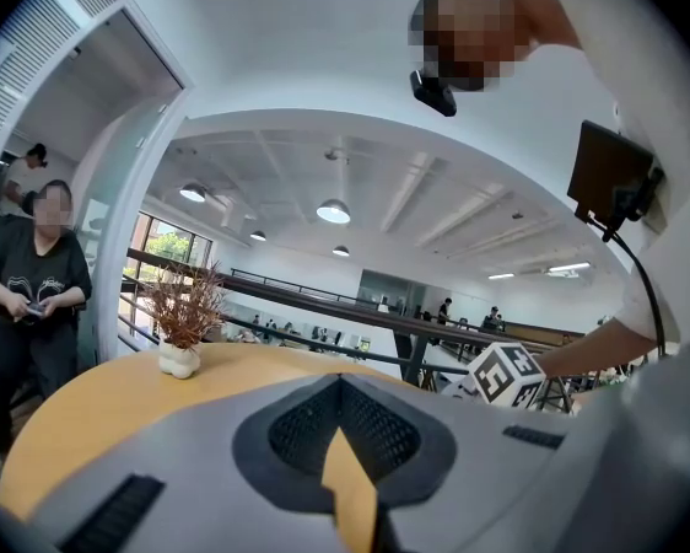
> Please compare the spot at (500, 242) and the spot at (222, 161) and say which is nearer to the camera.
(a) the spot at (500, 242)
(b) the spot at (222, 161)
b
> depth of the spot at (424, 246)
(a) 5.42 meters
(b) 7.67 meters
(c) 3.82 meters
a
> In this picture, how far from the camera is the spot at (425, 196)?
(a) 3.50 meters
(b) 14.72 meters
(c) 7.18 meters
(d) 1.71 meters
a
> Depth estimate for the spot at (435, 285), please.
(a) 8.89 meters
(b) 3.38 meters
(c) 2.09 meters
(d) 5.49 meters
d
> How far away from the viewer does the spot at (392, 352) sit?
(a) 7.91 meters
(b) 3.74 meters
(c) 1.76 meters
b
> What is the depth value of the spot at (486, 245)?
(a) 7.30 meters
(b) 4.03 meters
b
